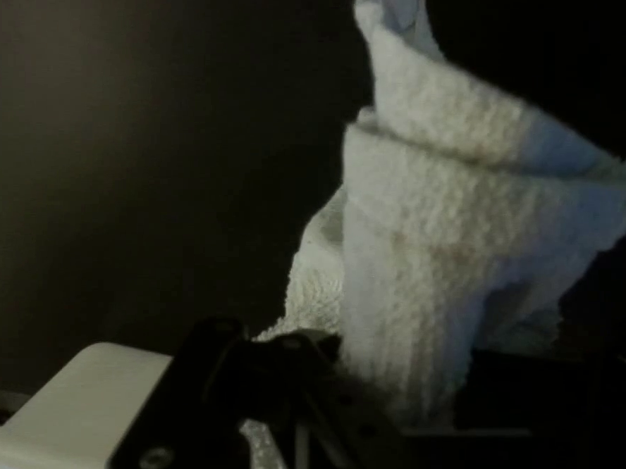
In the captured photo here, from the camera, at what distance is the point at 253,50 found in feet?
0.689

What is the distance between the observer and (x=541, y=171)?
0.112 meters

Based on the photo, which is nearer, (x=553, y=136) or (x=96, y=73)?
(x=553, y=136)

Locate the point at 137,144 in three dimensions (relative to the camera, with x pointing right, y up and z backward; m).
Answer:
(-0.083, 0.042, -0.243)

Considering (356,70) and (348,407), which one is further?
(356,70)

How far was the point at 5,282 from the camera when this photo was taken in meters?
0.310

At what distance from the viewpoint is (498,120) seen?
0.108m

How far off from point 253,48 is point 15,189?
157 mm

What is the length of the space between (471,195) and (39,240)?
0.852 ft

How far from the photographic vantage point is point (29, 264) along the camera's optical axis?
0.299 meters

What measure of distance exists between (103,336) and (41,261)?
0.060 m

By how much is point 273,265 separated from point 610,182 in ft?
0.574

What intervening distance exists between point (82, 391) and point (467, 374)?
22.1cm

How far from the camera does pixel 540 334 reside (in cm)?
13.7

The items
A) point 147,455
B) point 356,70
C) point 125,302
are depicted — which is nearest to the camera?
point 147,455

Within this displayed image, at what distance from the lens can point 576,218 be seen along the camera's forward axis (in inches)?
4.38

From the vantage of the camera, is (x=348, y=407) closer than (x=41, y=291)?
Yes

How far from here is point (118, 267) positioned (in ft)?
0.938

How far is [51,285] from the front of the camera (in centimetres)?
30.4

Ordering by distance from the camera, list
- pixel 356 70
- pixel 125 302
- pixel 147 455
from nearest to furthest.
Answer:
pixel 147 455, pixel 356 70, pixel 125 302

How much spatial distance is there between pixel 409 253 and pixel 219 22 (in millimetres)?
141

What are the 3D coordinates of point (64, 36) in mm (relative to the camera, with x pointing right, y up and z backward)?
(-108, 86, -223)

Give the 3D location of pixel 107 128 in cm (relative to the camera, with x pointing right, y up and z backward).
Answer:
(-9.7, 5.0, -24.1)
